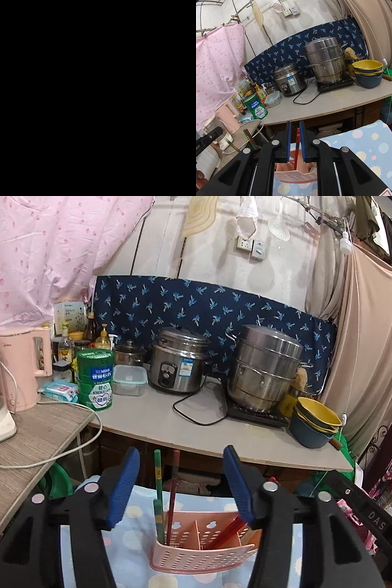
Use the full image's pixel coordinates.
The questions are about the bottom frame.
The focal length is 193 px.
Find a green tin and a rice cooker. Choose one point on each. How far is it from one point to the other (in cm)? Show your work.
Green tin: at (95, 380), depth: about 55.1 cm
Rice cooker: at (178, 361), depth: about 75.2 cm
Gap across the image: about 27.0 cm
Depth gap = 75.2 - 55.1 = 20.1 cm
Straight-line distance = sqrt(gap across the image^2 + depth gap^2) = sqrt(27.0^2 + 20.1^2) = 33.7 cm
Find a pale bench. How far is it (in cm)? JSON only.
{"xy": [180, 424], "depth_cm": 64.4}
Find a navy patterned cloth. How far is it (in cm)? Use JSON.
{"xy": [211, 305], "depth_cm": 90.0}
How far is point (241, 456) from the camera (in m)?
0.550
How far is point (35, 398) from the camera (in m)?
0.492
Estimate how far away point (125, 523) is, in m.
0.327
